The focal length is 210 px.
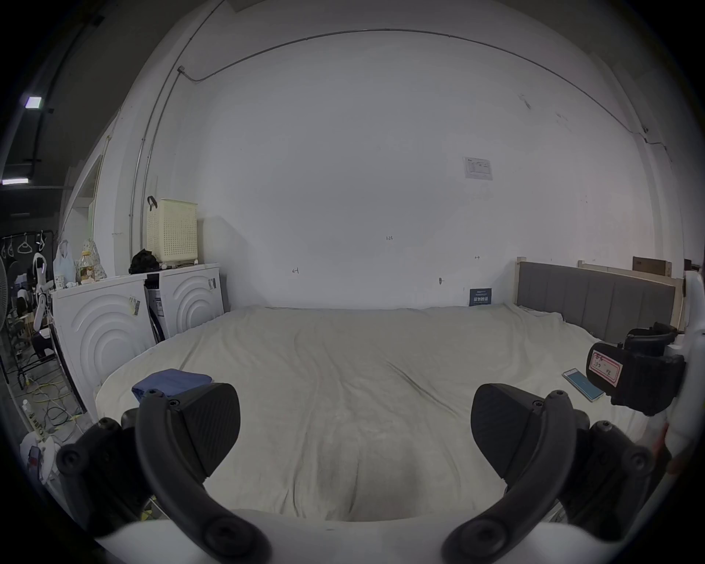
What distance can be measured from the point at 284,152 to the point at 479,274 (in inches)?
64.83

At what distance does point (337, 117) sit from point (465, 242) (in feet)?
4.19

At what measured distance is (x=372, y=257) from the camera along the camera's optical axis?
134.2 cm

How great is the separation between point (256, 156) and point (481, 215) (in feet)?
5.64

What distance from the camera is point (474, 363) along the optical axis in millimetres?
585

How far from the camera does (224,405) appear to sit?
0.07 metres

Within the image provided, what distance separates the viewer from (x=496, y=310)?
1.07 metres

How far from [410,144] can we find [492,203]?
70.5cm

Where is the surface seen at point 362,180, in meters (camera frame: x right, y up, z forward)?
(0.065, 0.678, 1.282)

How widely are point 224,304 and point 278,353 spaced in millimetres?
1150

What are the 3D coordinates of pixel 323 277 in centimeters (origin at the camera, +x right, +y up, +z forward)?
(-20.1, 3.6, 139.6)

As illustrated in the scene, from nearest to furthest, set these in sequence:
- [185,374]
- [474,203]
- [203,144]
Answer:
[185,374], [474,203], [203,144]

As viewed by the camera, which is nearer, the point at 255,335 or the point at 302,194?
the point at 255,335

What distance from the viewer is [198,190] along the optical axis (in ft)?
4.71

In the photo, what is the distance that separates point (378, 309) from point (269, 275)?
812mm

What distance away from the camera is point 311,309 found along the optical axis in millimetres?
1327

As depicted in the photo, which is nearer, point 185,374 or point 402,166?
point 185,374

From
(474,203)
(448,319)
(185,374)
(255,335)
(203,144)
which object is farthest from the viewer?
(203,144)

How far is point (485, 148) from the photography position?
3.703ft

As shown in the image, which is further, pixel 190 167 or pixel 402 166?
pixel 190 167

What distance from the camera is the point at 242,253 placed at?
4.772ft

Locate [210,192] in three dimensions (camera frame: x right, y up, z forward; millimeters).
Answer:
(-1232, 775, 1425)

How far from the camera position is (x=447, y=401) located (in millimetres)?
438
